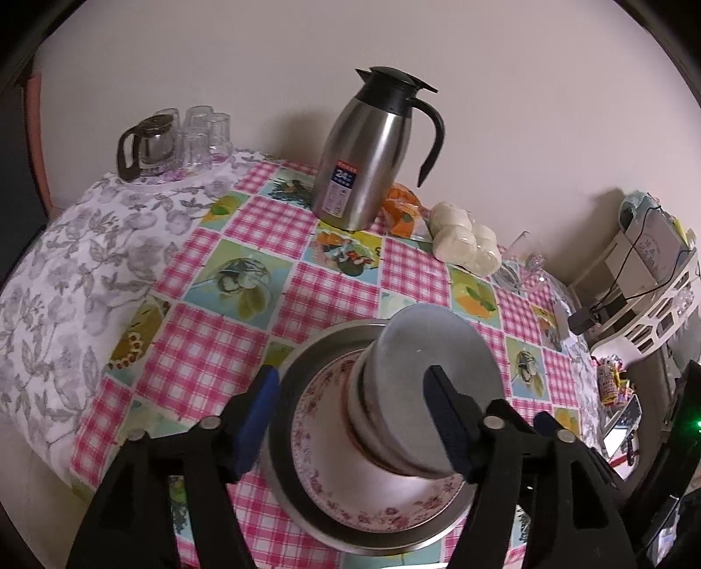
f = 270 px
Estimate how far from the lens pixel (x=275, y=442) is.
=> 18.3 cm
Can you tell how far pixel (x=398, y=203) is from the camera?
=> 47.5 cm
Quick one: pixel (x=291, y=391) or pixel (x=344, y=266), which is farther out from the camera?
=> pixel (x=344, y=266)
In three-dimensional space, how far apart are pixel (x=275, y=442) and pixel (x=398, y=203)?
=> 43.9 cm
